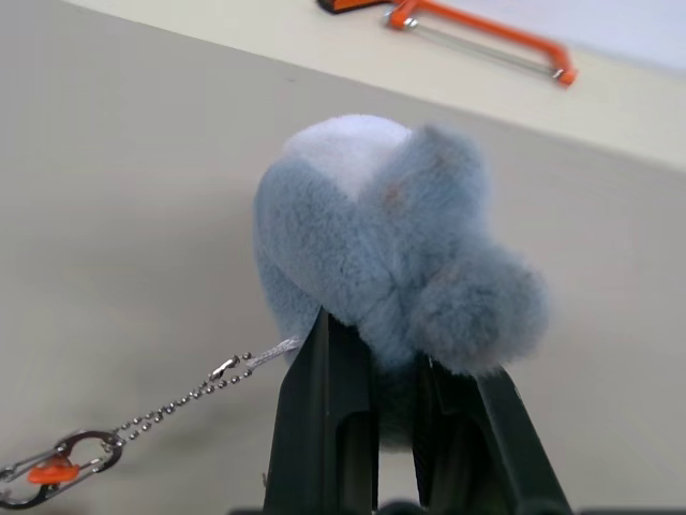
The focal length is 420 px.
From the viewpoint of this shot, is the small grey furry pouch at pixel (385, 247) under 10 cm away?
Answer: yes
